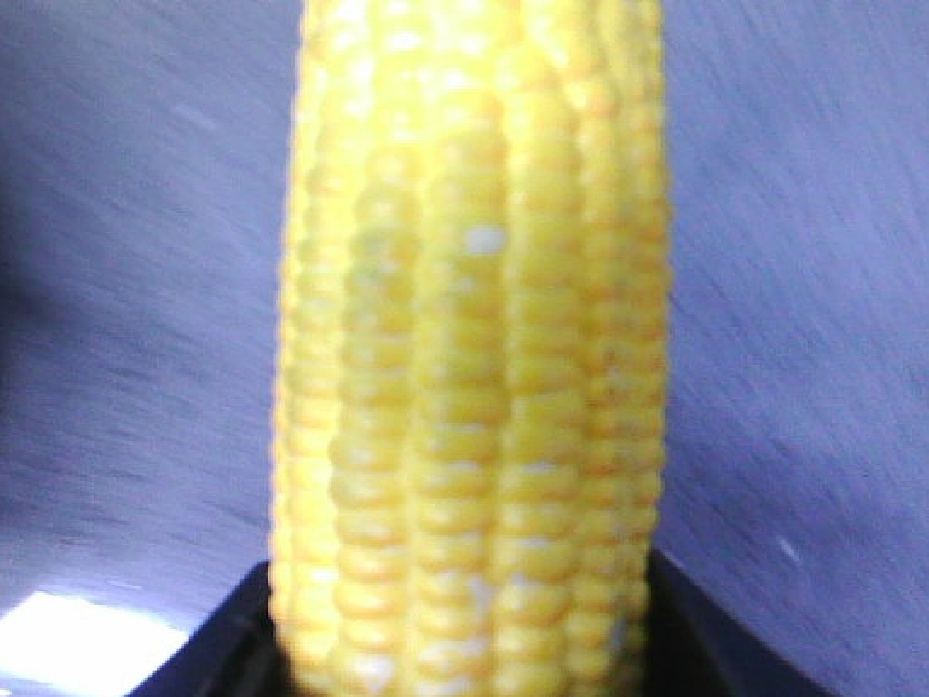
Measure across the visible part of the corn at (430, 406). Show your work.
Actual size ≈ 4.1 cm
Edge pixels: (276, 401), (661, 414)
Size in pixels = √((661 − 276)² + (414 − 401)²) = 385 px
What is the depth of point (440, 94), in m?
0.081
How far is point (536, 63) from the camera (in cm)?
8.0
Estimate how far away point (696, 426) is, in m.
0.287
